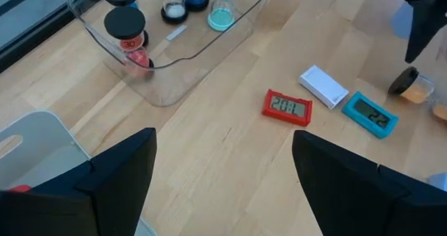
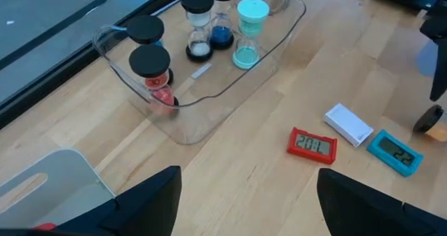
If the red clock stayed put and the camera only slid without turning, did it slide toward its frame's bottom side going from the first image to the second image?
no
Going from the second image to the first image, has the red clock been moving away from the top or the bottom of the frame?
the bottom
